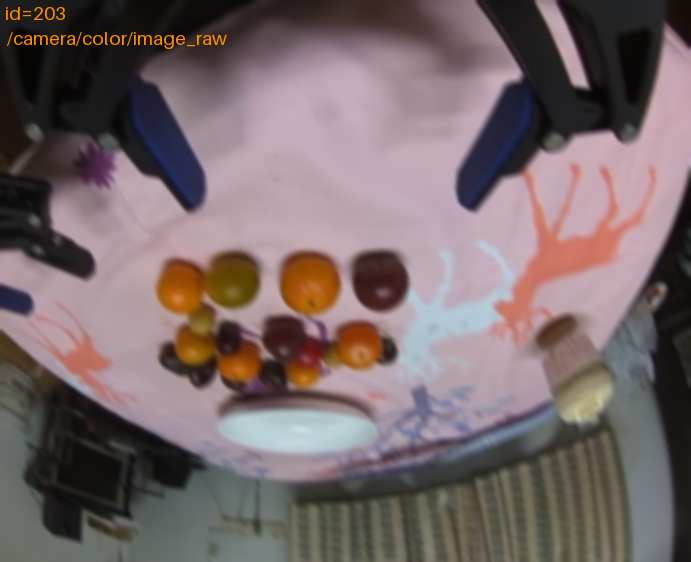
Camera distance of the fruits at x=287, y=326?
0.262 m from the camera.
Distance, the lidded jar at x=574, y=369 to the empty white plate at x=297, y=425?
Looks like 0.439 m.
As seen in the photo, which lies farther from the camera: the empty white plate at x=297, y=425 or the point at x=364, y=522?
The point at x=364, y=522 is more distant.
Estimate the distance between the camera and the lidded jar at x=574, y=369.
Depth: 0.272 m.
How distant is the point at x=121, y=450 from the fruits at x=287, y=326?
Estimated: 1.724 m.
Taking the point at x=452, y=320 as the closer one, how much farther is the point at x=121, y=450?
My estimate is 0.863 m.
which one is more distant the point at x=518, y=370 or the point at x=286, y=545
The point at x=286, y=545 is deeper.
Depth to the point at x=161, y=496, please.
It's roughly 1.084 m from the lens.
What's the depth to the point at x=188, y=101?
About 0.124 m from the camera.
